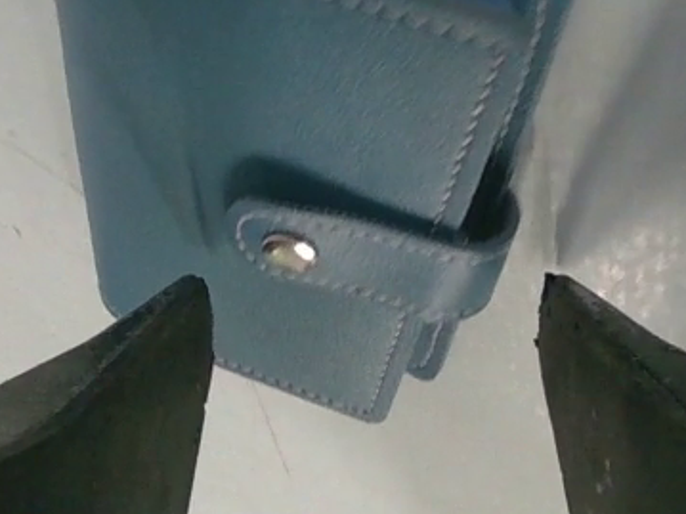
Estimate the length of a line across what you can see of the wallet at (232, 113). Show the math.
Physical size ≈ 7.9 cm
Edge pixels: (63, 56), (516, 210)
Size in the image = sqrt((516 - 63)^2 + (210 - 56)^2) = 478 px
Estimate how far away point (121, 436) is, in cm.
9.5
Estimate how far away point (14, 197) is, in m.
0.201
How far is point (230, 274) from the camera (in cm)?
15.5
